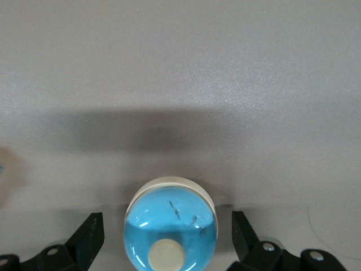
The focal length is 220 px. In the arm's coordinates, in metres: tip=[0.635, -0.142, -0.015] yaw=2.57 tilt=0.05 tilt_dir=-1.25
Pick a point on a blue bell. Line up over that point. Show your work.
Blue bell: pixel (171, 229)
Spot straight below the gripper: (167, 215)
Offset right in the picture: about 0.007 m
Offset up in the picture: about 0.012 m, ignoring height (the point only appears below the landing spot because of the viewpoint)
Picture right, in the arm's axes = (cos(yaw), sin(yaw)) = (cos(2.57), sin(2.57)) = (-0.841, 0.541)
Picture up, in the arm's axes = (-sin(yaw), cos(yaw)) = (-0.541, -0.841)
Move = offset right * picture right + offset up * picture up = 0.007 * (-0.841, 0.541) + 0.012 * (-0.541, -0.841) = (-0.012, -0.006) m
Target = tip + move = (0.635, -0.142) + (-0.012, -0.006) = (0.623, -0.148) m
Length of the move = sqrt((-0.012)^2 + (-0.006)^2) = 0.013 m
Lined up before moving (within 0.02 m)? 0.013 < 0.02, so yes
